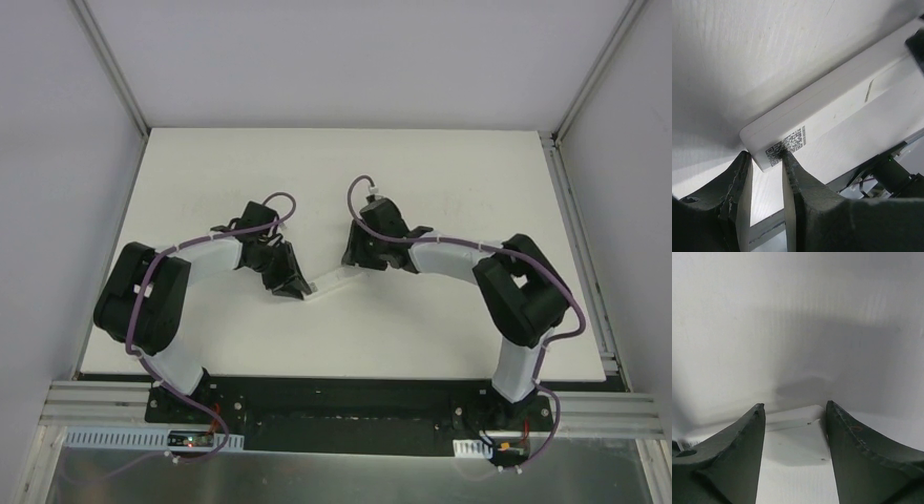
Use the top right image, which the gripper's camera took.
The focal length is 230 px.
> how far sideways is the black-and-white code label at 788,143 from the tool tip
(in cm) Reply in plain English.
The left/right gap between the gripper fingers and the black-and-white code label at 788,143 measures 1.3cm to the right.
